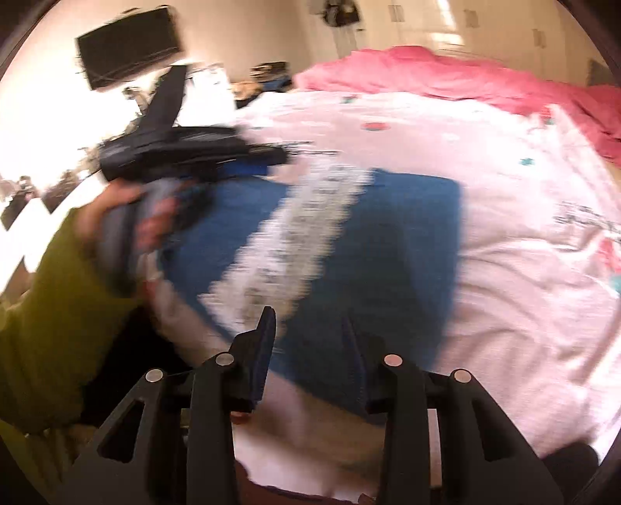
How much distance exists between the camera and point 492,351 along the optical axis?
0.373ft

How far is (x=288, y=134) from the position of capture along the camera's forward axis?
456mm

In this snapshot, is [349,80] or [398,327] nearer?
[398,327]

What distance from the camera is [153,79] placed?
1.054 meters

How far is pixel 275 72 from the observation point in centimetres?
181.4

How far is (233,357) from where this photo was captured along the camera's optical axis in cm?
7.7

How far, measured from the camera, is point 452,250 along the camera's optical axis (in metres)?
0.168

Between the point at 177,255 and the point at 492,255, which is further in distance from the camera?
the point at 177,255

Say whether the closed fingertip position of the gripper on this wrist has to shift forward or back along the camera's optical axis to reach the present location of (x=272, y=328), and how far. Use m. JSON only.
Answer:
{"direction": "back", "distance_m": 0.022}

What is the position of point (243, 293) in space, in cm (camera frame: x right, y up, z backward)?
(-5.5, -3.2, -19.6)

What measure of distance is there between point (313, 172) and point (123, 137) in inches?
7.79

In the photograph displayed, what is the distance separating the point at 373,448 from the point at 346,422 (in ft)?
0.095

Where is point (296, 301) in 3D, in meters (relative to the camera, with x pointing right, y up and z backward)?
(-0.009, -0.034, -0.177)

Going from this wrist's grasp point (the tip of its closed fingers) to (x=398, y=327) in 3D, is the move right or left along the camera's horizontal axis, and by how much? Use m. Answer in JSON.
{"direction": "right", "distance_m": 0.058}

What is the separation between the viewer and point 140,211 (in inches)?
6.20

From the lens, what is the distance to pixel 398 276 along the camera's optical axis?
0.552 ft

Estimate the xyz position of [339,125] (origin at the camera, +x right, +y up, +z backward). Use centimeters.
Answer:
(6.5, 27.3, -44.4)

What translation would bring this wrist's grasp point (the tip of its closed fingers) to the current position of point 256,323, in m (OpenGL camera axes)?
(-0.042, -0.016, -0.048)

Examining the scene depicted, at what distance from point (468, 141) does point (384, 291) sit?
35.7cm

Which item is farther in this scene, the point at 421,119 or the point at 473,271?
the point at 421,119

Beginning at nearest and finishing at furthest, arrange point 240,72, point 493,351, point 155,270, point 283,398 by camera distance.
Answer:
point 493,351 → point 283,398 → point 155,270 → point 240,72

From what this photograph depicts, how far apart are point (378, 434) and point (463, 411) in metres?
0.101

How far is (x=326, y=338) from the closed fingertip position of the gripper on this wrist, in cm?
3.4

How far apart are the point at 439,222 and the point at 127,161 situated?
0.255 m

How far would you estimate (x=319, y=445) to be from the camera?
5.08 inches

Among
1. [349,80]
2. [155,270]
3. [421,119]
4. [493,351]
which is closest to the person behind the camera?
[493,351]

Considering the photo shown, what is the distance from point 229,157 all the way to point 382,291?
0.152 metres
